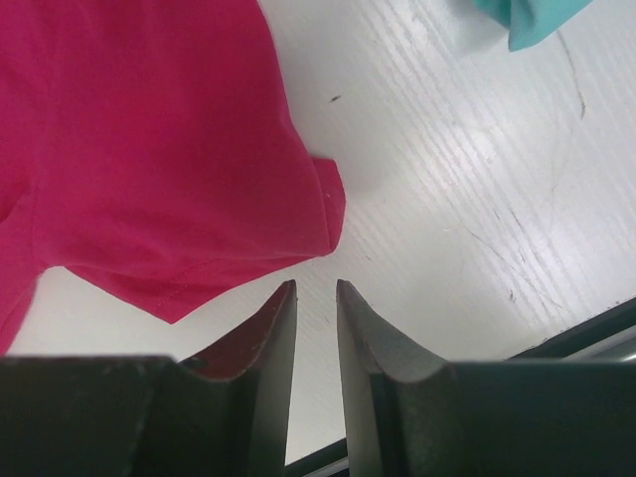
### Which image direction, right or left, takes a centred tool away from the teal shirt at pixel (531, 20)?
Left

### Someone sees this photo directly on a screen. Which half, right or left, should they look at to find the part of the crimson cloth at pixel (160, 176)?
Left

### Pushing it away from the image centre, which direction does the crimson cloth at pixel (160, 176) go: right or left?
Left

